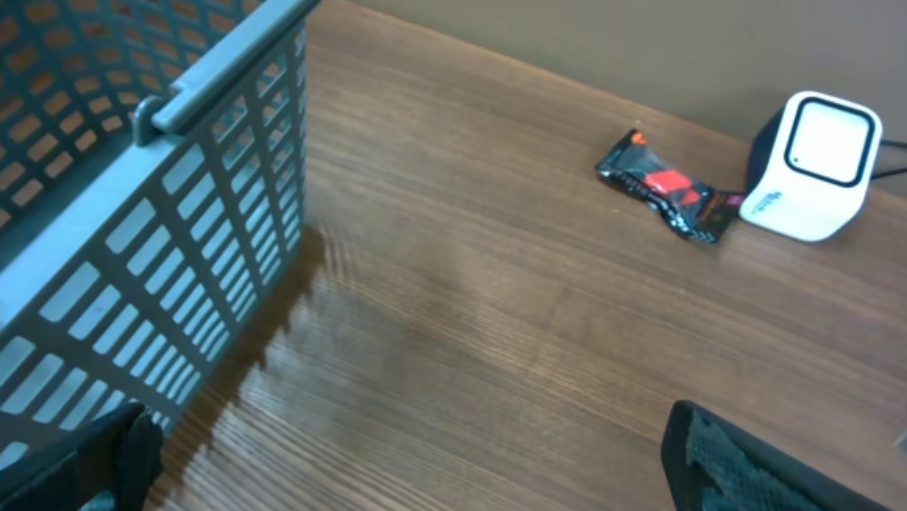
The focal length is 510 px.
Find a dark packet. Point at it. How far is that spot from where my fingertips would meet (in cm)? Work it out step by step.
Where the fingertips would meet: pixel (406, 430), depth ≈ 9.5 cm
Dark packet: pixel (697, 208), depth ≈ 52.3 cm
Ahead = object depth - fingertip depth = 52.3 - 9.5 = 42.8 cm
Right of the fingertips ≈ 29.7 cm
Down from the fingertips ≈ -7.8 cm
Total distance = √(ahead² + right² + down²) = √(42.8² + 29.7² + (-7.8)²) = 52.7 cm
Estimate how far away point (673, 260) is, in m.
0.503
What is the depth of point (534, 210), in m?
0.526
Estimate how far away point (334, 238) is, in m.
0.498
